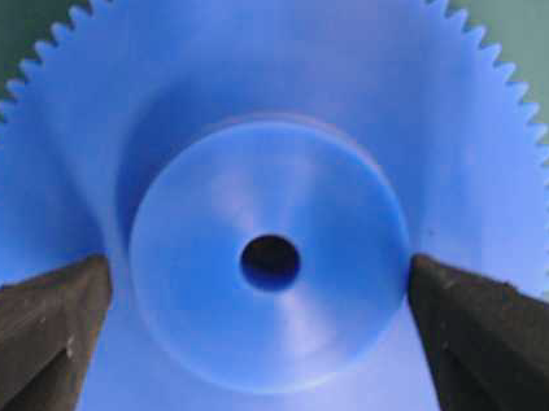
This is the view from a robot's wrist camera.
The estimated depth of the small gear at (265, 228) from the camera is 15 cm.
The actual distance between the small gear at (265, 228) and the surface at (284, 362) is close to 3 cm.
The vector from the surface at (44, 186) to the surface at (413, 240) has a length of 7 cm.
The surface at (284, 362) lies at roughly 16 cm from the camera.
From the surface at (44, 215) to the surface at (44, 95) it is 2 cm.
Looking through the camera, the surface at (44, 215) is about 16 cm away.
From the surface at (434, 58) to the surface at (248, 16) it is 4 cm.
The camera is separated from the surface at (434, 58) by 16 cm.
